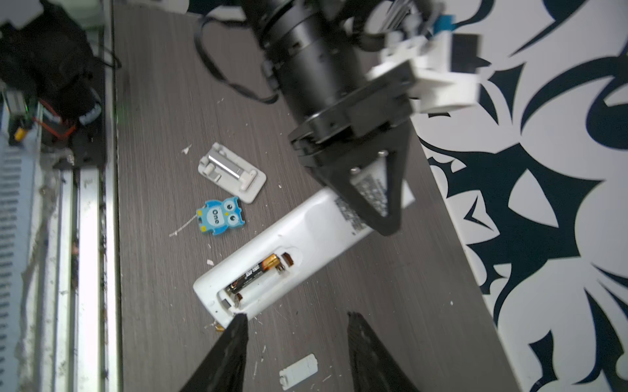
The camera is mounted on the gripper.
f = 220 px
how far between the point at (322, 67) and the point at (84, 23)
In cm, please. No need to be exact.
53 centimeters
Give the 3D distance separating the point at (486, 194) and the point at (133, 52). In cm, please. No need to be exact.
82 centimeters
which one is more distant the point at (322, 67) or the point at (531, 206)
the point at (531, 206)
Find the distance between the point at (445, 211) and the camera. In cm, please. No need to be exact.
58 centimeters
Does the point at (486, 194) fall at a range of less than 100 centimeters from the camera? Yes or no?
yes
Estimate depth: the point at (84, 23). In cm, please. No need to be exact.
40 centimeters
